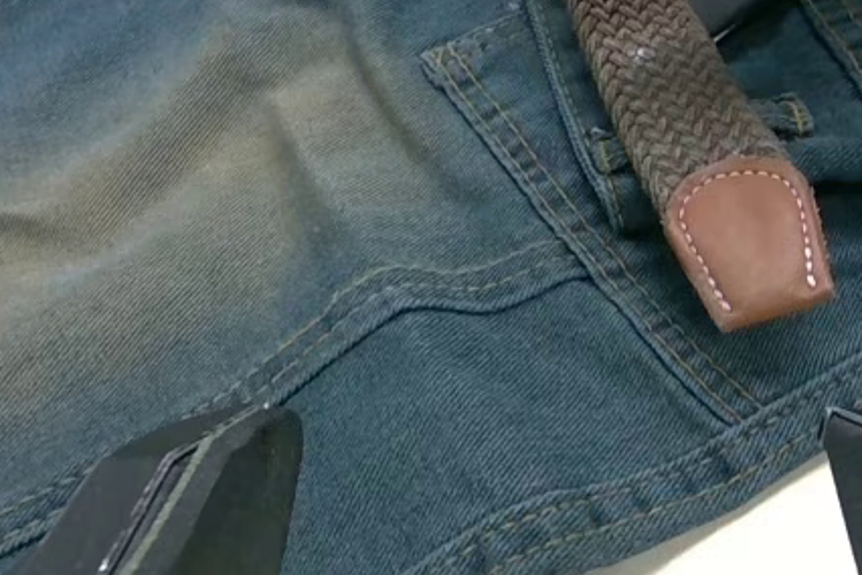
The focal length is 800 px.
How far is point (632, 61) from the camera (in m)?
0.194
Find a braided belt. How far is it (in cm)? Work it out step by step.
Pixel: (735, 205)
Edge pixels: (621, 137), (736, 81)
Span in the image = √((736 - 621)² + (137 - 81)²) = 128 px
Real span ≈ 2.9 cm
Distance = focal length × real span / span in the image = 800 × 2.9 / 128 = 18.1 cm
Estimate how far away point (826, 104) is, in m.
0.202
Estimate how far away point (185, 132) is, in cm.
24.8
